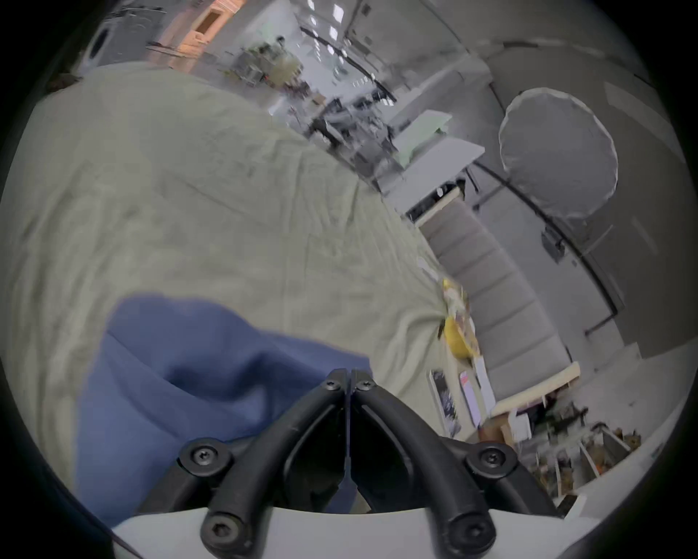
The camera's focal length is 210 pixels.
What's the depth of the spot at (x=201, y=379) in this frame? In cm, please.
10.8 centimeters.
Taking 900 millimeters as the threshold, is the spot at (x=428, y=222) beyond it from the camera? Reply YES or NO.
YES.
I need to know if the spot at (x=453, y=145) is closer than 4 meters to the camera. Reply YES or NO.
YES.
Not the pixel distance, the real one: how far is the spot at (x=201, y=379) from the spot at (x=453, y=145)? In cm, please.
382.9 centimeters.
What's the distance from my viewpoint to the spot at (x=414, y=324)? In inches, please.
17.2 inches.
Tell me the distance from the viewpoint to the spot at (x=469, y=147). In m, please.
2.279 meters.
